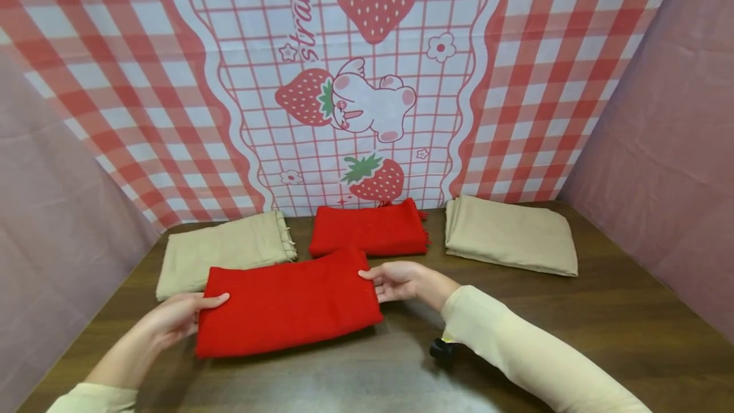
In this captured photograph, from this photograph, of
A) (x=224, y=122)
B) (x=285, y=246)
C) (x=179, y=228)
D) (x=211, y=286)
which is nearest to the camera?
(x=211, y=286)

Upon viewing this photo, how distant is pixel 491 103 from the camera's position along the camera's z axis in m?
0.524

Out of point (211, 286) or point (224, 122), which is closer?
point (211, 286)

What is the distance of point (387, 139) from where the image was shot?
1.870 feet

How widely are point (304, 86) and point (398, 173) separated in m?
0.280

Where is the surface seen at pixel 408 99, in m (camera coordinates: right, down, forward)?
(0.090, -0.219, 0.519)

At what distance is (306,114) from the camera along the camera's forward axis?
512mm

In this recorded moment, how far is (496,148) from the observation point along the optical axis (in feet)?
1.947

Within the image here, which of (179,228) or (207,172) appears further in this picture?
(179,228)

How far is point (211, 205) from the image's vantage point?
2.157ft

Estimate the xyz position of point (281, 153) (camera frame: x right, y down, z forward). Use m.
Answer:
(-0.161, -0.117, 0.565)

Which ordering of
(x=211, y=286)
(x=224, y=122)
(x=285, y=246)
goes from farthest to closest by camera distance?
(x=285, y=246) > (x=224, y=122) > (x=211, y=286)

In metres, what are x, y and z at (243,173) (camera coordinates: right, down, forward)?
(-0.249, -0.076, 0.592)

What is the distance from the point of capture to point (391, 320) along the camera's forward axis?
0.465 meters

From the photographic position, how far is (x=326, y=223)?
628 millimetres

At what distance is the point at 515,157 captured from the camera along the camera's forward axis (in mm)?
614

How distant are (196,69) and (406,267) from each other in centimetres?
47.1

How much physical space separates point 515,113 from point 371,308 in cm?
48.3

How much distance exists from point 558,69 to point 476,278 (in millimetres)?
446

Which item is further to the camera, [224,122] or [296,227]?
[296,227]

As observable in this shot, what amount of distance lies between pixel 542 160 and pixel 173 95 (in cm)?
74.5

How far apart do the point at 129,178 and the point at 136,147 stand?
0.081 m

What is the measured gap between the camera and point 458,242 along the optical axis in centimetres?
56.0
